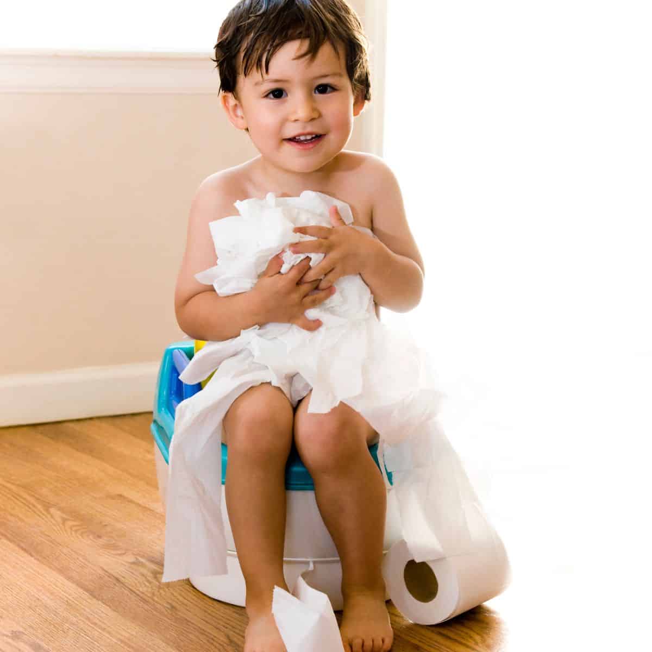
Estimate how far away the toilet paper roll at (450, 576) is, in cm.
162.2
